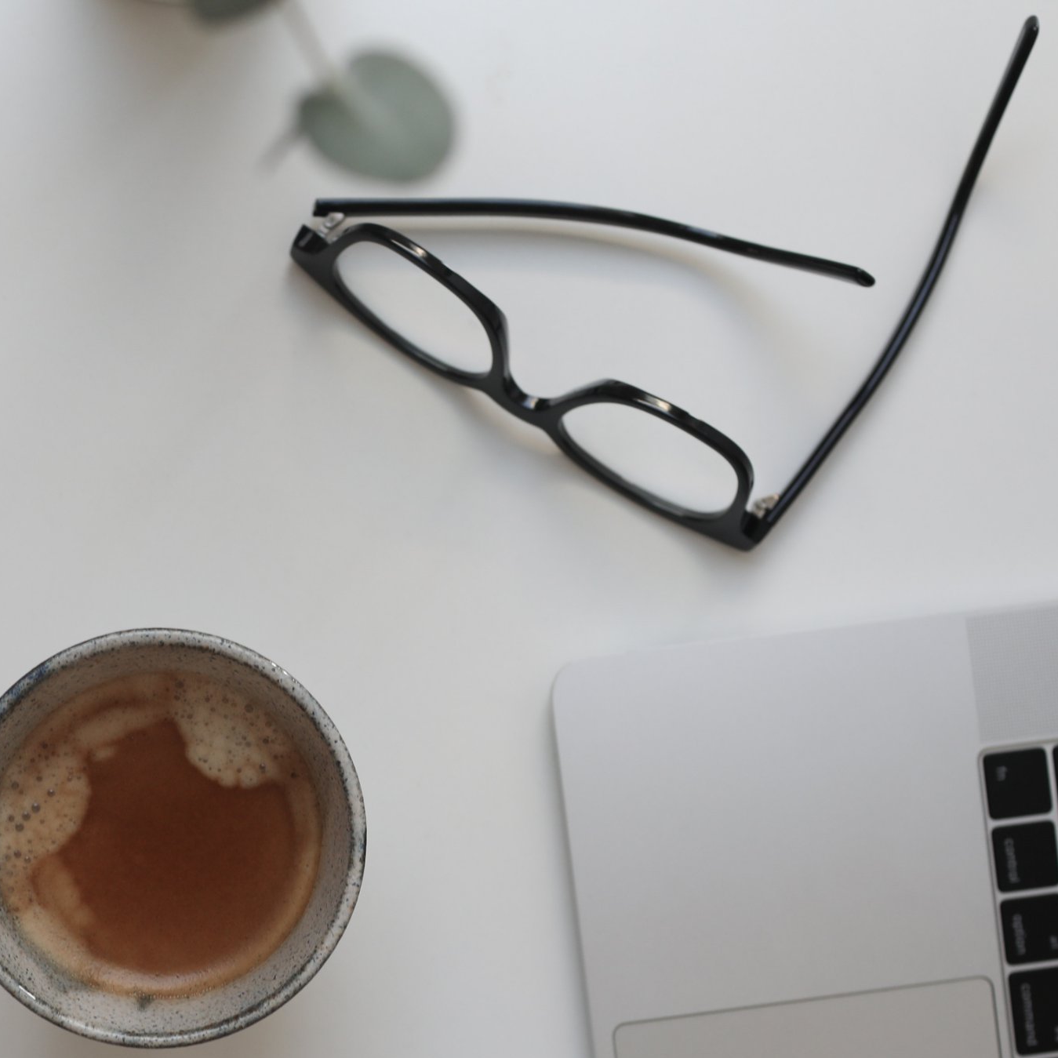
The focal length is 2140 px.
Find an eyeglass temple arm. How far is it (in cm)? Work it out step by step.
Position in the image: (584, 215)
Endpoints: (321, 201), (871, 276)
Apparent span = sqrt((871 - 321)^2 + (276 - 201)^2) = 555 px
True span ≈ 14.7 cm
Depth = focal length * true span / apparent span = 2140 * 14.7 / 555 = 56.7 cm
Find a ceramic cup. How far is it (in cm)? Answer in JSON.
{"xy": [121, 1005], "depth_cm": 54.1}
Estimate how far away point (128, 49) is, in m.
0.56
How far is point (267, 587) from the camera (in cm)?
56.8
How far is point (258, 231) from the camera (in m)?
0.57
